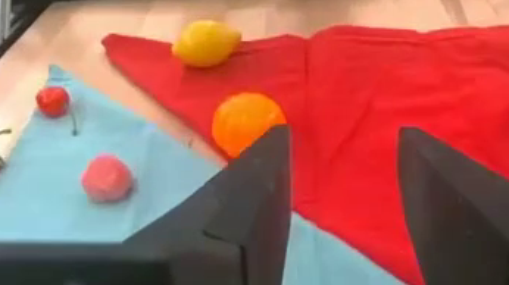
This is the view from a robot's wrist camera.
(1) With the gripper fingers opening to 90 mm, is the lemon narrow enough to fit between them?
Solution: yes
(2) To reach the lemon, which vertical direction in the picture must the orange located at column 247, row 113 travel?
Solution: up
